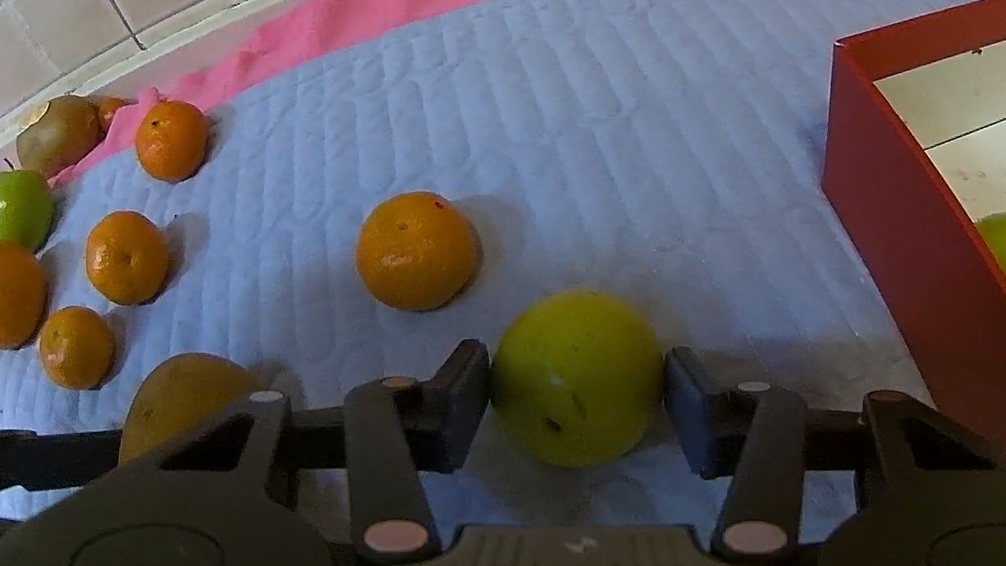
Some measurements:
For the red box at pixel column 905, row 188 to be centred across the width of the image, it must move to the left.
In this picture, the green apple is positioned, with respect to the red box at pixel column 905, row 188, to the left.
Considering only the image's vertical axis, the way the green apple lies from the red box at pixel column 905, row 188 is down.
